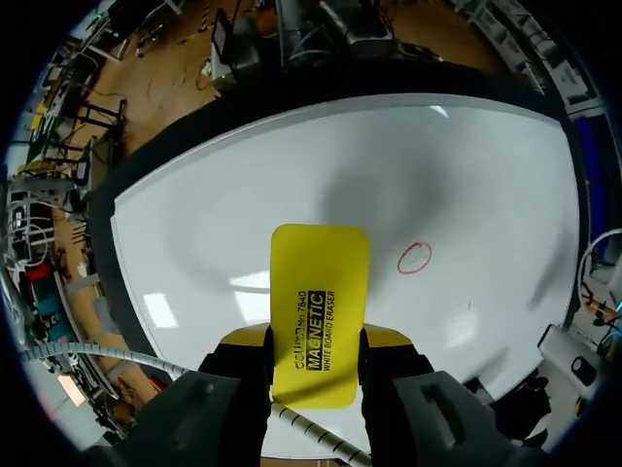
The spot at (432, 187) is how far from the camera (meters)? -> Roughly 0.169 m.
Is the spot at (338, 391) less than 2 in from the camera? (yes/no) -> No.
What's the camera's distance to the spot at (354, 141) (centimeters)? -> Roughly 16.8 cm.
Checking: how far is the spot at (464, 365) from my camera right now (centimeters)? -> Roughly 19.4 cm.
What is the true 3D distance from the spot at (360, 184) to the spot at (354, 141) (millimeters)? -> Roughly 40 mm.
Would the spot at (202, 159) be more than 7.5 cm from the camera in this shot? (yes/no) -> Yes.
